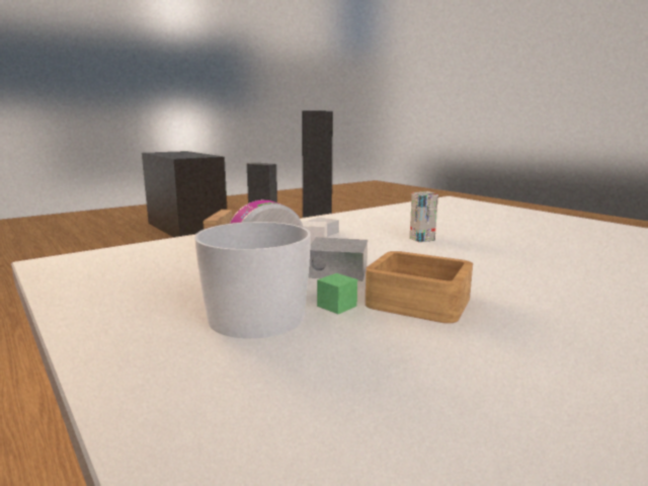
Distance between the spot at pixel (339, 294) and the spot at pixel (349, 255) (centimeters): 9 cm
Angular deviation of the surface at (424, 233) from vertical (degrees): 0°
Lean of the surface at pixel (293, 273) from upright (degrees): 4°
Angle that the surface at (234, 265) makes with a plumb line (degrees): 3°
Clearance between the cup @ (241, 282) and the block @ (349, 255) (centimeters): 7 cm
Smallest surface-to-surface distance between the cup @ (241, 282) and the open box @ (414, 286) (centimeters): 6 cm
